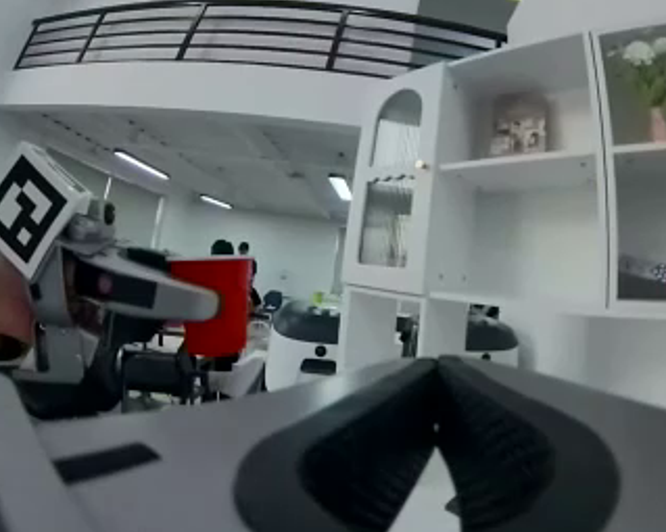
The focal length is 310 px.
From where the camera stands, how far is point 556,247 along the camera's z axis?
0.693 meters

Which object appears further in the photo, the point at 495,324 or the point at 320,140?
the point at 320,140

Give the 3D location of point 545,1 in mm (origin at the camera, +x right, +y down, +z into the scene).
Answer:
(1260, -1690, 1228)

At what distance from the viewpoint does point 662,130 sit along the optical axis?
379 mm

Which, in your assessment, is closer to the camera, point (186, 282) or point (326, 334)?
point (186, 282)

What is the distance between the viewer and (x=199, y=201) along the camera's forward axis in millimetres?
7079

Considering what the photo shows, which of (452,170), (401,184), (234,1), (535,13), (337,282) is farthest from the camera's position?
(337,282)

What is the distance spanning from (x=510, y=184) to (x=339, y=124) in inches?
71.49

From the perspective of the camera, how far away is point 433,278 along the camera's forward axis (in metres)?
0.755

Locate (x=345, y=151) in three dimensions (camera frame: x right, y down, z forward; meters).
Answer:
(0.084, -1.080, 2.907)

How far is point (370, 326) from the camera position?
1.017 metres

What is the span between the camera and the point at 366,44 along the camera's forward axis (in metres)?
2.372

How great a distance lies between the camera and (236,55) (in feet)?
8.743

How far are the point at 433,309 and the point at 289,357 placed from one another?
93.2 cm

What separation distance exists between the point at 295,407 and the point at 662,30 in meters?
0.860

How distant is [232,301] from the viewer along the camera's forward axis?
258 millimetres

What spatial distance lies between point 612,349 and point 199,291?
48.20 inches

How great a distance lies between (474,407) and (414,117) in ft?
2.827

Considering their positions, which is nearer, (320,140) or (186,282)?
(186,282)

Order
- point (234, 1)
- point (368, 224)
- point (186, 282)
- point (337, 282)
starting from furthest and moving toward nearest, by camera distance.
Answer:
point (337, 282) → point (234, 1) → point (368, 224) → point (186, 282)

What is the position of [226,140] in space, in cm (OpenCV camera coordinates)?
(-118.6, -126.7, 328.3)

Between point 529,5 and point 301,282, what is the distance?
598.1cm

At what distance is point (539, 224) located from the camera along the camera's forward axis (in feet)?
2.391
